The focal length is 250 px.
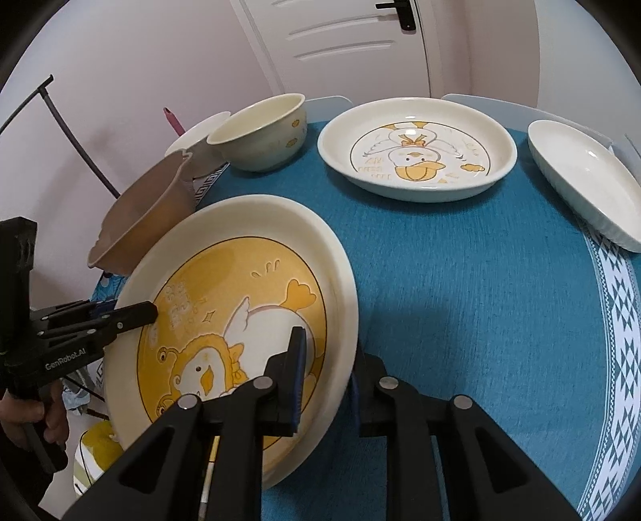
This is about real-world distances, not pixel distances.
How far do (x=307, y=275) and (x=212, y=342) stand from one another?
7.0cm

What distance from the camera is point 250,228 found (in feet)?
0.488

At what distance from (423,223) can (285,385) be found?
128mm

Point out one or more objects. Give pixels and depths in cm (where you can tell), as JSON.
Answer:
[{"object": "plain white dish", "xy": [585, 184]}, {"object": "shallow duck-print dish", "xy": [416, 148], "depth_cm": 18.8}, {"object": "teal tabletop", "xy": [460, 280], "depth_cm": 12.0}]

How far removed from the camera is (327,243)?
11.1 centimetres

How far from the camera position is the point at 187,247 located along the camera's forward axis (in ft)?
0.522

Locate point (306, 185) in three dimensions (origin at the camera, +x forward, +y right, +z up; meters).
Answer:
(0.203, -0.012, 0.075)

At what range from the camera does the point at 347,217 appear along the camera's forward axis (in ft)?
0.550

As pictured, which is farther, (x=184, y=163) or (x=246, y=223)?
(x=184, y=163)

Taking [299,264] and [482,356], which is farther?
[299,264]

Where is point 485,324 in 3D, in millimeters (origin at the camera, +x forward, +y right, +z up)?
(103, 84, -26)

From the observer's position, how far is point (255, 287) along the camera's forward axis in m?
0.140

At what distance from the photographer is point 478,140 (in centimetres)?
16.5

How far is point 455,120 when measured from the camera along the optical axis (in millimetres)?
183

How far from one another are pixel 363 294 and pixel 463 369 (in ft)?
0.220

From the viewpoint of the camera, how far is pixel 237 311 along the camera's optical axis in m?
0.138

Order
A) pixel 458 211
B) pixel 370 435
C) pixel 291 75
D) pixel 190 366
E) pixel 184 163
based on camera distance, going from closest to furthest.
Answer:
pixel 370 435, pixel 190 366, pixel 458 211, pixel 184 163, pixel 291 75
